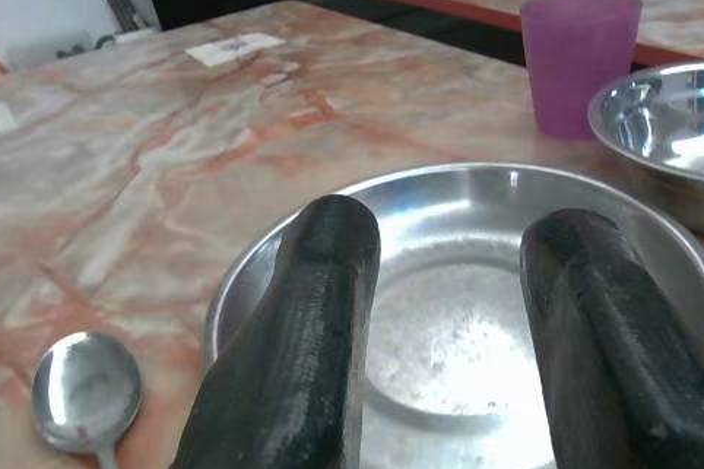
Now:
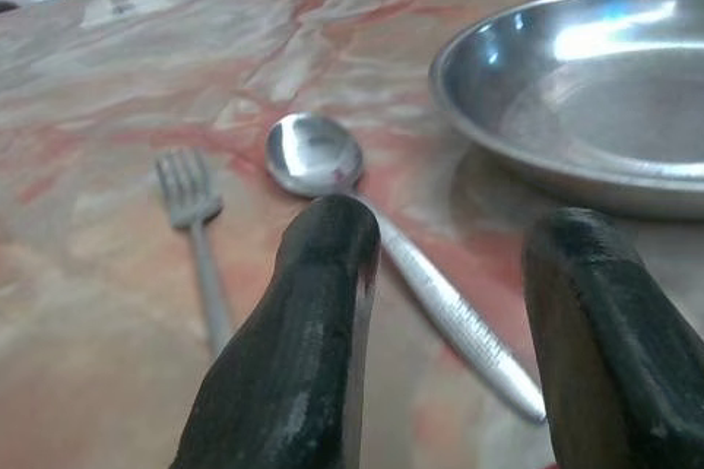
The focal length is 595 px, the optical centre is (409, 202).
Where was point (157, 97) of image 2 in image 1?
out of view
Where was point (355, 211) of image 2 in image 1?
on the gripper
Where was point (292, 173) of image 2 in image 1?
[55, 421]
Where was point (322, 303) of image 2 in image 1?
on the gripper
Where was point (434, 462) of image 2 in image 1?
out of view
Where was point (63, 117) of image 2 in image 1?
out of view
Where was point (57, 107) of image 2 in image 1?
out of view
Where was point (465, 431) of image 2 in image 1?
out of view
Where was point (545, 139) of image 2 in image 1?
hidden
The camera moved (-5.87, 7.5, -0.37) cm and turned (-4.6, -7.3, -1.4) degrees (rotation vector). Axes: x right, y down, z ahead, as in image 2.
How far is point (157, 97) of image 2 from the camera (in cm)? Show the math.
In image 1: out of view, so can't triangulate
Depth by eye ≈ 39.4 cm
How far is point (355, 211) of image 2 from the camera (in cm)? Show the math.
In image 1: it moves with the camera, so can't triangulate
Depth by eye ≈ 9.7 cm
